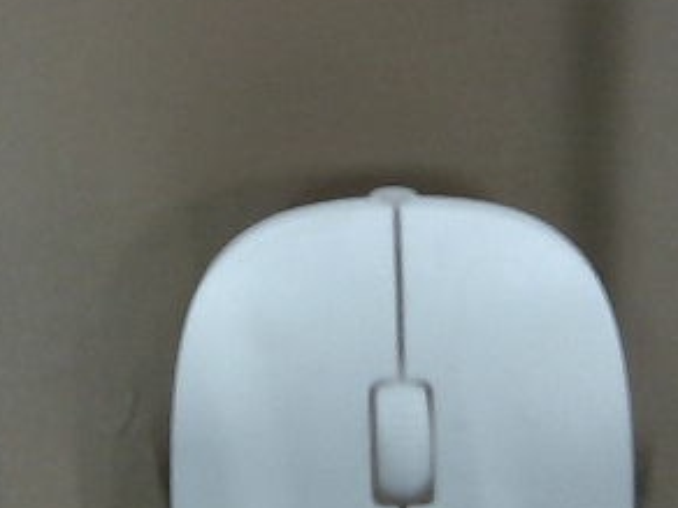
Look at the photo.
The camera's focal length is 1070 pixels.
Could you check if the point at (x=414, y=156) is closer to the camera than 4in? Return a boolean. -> false
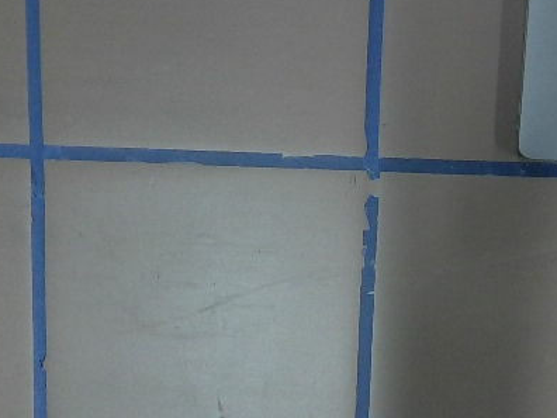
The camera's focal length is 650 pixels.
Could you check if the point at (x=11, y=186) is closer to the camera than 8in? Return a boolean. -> false
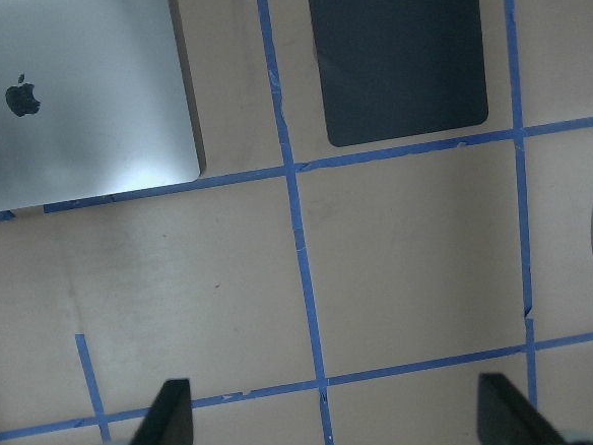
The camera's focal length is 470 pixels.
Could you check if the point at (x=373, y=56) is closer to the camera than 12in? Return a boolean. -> false
